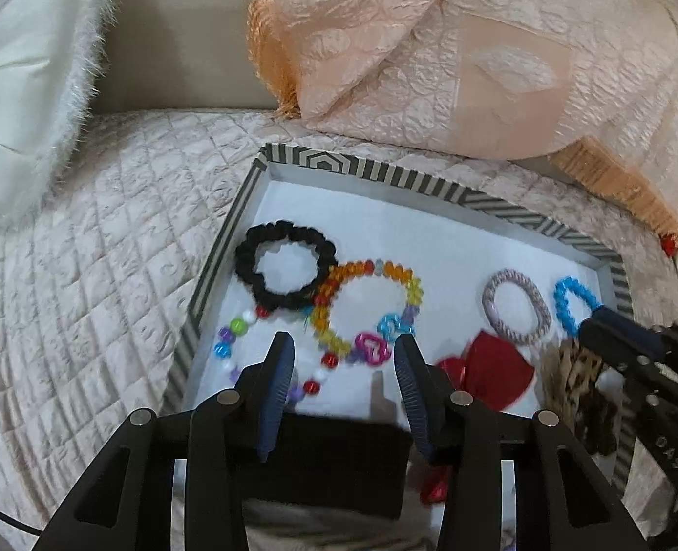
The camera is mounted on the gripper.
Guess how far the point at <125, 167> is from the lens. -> 0.228 m
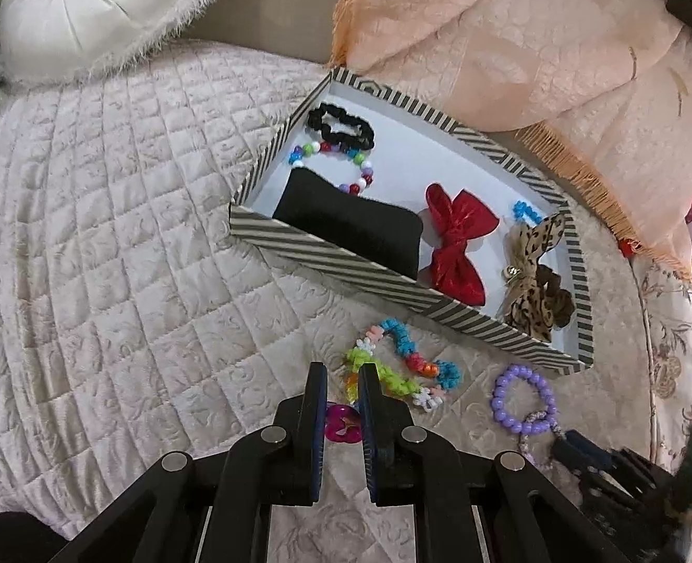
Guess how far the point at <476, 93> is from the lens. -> 0.347 m
